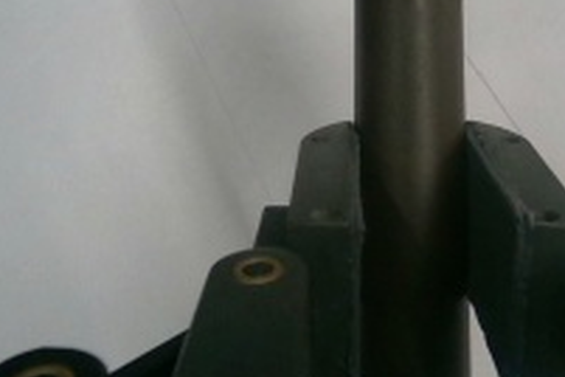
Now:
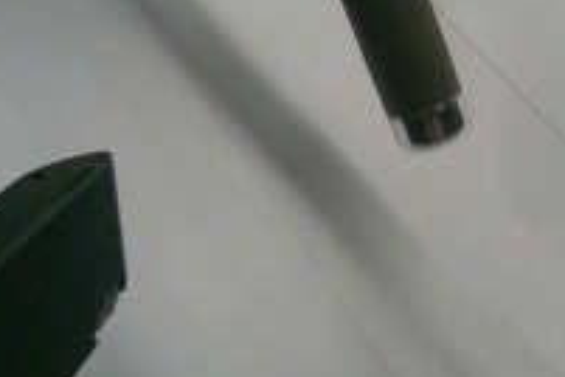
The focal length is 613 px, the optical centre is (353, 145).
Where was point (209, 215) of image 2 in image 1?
[214, 231]
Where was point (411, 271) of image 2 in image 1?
hidden
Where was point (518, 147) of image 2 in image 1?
hidden
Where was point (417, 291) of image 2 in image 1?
hidden
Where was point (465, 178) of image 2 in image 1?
hidden
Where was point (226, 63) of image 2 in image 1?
[249, 75]
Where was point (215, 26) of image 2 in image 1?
[242, 34]
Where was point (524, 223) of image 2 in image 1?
hidden
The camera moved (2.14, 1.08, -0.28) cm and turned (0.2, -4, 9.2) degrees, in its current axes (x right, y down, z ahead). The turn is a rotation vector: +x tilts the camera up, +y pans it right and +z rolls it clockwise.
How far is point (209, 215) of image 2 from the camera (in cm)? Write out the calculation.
In image 1: (214, 231)
Lens distortion: small
Corrected for the turn = (214, 231) rotated by (-0.2, 4, -9.2) degrees = (274, 250)
Disparity in x = 274 - 209 = 65 px
Pixels from centre = 274 - 353 = -79 px
Depth = (focal length × move right - pixels from centre × move ahead) / disparity = (613 × 2.14 - (-79) × (-0.28)) / 65 = (1311.82 - 22.12) / 65 = 1289.7 / 65 = 19.8 cm
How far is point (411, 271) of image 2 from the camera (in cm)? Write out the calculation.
In image 1: hidden, so can't triangulate
Estimated depth ≈ 18.9 cm
